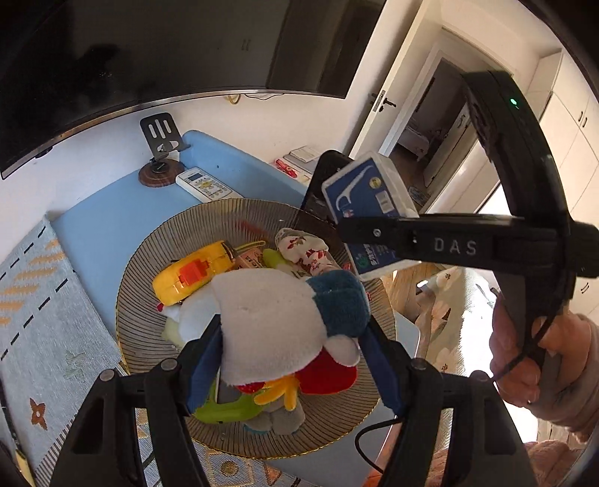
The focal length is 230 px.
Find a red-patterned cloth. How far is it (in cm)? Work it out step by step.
Position in the image: (303, 249)
Endpoints: (298, 266), (317, 236)
Span in pixels = √((317 - 298)² + (266 - 236)²) = 36 px
True span ≈ 3.6 cm
Depth = focal length · true span / span in pixels = 230 · 3.6 / 36 = 23.0 cm
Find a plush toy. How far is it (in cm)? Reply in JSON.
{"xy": [277, 322], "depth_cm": 9.6}
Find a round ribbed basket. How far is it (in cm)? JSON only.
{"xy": [142, 300], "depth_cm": 17.3}
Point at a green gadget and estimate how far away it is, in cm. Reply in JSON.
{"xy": [225, 410], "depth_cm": 12.4}
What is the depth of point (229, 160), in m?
0.355
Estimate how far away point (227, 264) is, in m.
0.193
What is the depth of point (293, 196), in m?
0.291
